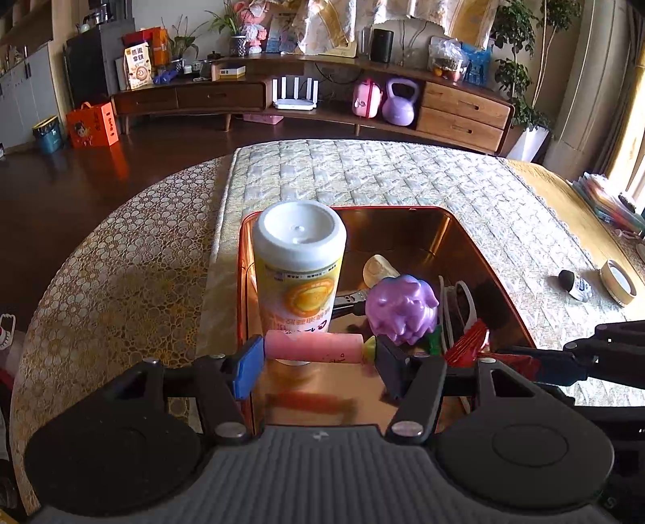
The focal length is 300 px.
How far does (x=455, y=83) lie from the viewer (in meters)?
1.280

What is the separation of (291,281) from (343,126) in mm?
1831

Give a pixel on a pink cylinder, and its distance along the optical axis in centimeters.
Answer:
(313, 347), 14.3 centimeters

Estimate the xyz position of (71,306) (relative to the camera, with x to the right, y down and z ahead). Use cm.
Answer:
(-24.6, 3.8, 22.4)

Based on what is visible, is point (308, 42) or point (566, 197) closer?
point (566, 197)

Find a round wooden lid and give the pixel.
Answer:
(619, 282)

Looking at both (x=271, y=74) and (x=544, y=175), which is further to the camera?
(x=271, y=74)

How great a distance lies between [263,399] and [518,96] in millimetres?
1895

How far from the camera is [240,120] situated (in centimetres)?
176.1

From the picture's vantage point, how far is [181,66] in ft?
4.965

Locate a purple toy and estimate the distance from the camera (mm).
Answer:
(403, 308), 185 mm

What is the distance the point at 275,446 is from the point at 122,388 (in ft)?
0.167

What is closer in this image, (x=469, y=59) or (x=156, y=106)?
(x=469, y=59)

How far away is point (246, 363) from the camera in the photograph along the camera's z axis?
0.362 ft

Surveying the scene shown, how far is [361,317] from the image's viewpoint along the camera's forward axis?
23.6 centimetres

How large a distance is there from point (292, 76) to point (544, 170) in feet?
4.793

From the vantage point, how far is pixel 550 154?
1345 millimetres

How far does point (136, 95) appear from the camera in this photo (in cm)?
145.1

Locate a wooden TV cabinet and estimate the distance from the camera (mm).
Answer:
(464, 109), 1288 mm

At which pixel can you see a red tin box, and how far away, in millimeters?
[463, 258], 233 millimeters

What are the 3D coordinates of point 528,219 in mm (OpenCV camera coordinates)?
(316, -74, 372)

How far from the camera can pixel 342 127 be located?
1729 millimetres
